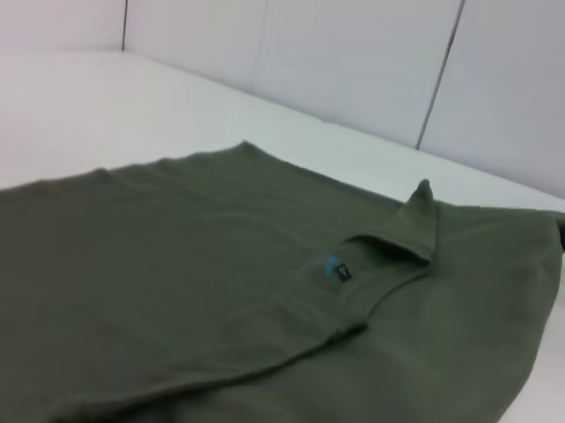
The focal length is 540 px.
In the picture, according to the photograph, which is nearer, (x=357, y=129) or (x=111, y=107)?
(x=111, y=107)

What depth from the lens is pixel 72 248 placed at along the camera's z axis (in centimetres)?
40.2

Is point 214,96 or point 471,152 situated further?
point 214,96

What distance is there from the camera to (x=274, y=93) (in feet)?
3.643

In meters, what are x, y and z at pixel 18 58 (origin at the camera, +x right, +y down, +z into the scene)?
(-0.480, -0.291, 1.010)

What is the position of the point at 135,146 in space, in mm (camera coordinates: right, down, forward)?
(-173, -84, 662)

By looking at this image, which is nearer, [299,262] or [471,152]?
[299,262]

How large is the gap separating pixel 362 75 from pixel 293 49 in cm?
16.0

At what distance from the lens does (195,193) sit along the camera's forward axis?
548mm

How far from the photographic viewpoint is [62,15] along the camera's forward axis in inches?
45.16

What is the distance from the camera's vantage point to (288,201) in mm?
575

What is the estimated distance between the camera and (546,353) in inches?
15.69

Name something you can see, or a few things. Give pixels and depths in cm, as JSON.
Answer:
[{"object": "pale panelled wall", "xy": [353, 62], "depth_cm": 99.6}]

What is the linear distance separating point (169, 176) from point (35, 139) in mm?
170

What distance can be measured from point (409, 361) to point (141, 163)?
385mm

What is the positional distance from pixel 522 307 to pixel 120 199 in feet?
1.163

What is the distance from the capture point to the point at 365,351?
342mm

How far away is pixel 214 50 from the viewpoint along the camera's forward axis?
1175 mm
